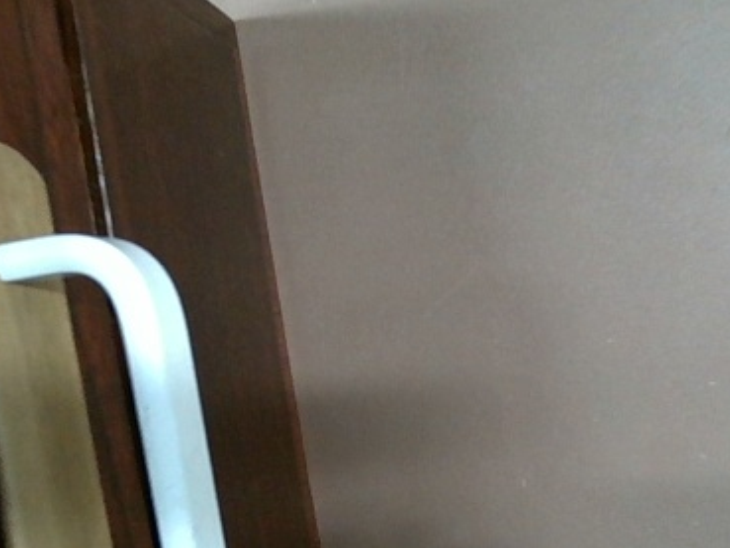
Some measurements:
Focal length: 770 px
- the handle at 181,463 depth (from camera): 0.139 metres.
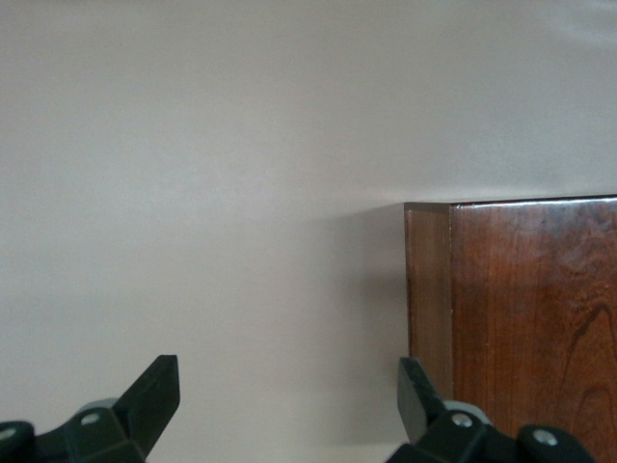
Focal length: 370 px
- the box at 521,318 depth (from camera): 0.394 metres.
